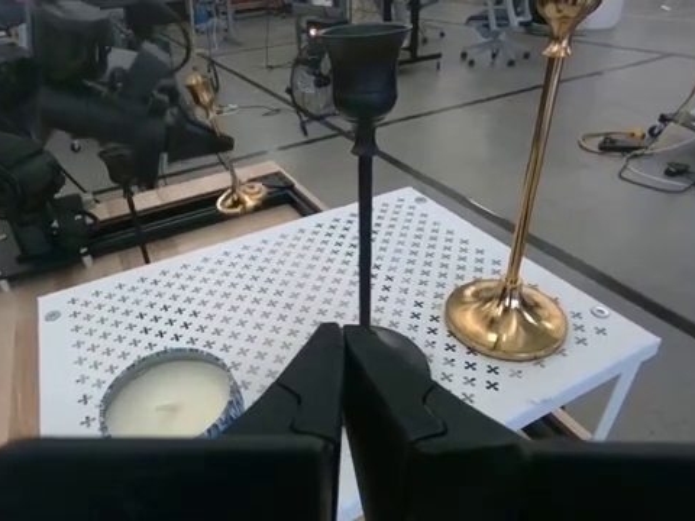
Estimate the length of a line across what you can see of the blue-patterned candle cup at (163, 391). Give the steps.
Real span: about 6.0 cm
Edge pixels: (105, 391), (241, 393)
Apparent span = sqrt((241 - 105)^2 + (393 - 391)^2) = 136 px
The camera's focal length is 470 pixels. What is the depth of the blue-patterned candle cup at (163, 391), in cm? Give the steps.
Depth = focal length * real span / apparent span = 470 * 6.0 / 136 = 20.7 cm
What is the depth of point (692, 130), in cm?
254.5
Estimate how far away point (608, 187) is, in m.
2.397
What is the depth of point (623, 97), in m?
3.349
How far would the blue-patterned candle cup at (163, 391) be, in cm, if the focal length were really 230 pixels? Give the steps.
Depth = focal length * real span / apparent span = 230 * 6.0 / 136 = 10.1 cm
